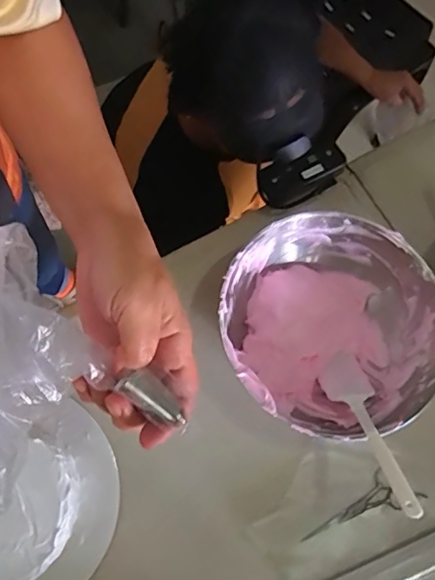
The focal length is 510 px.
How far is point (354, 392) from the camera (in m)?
0.500
